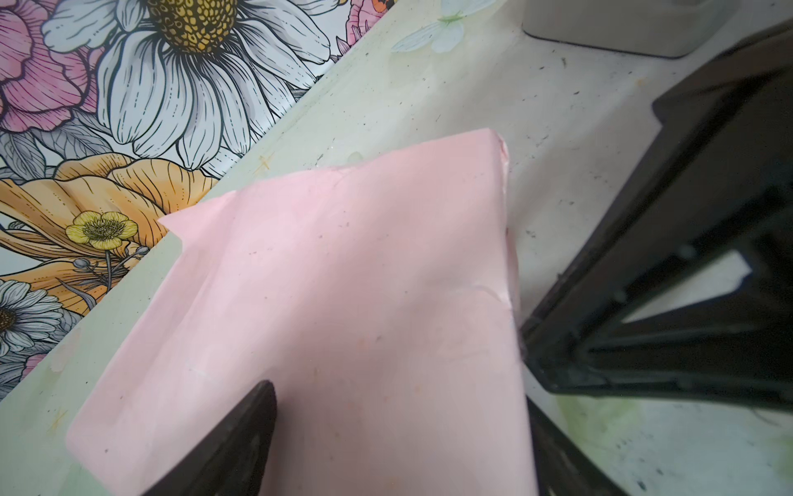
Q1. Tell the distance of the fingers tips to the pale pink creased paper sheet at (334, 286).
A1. 4.2 centimeters.

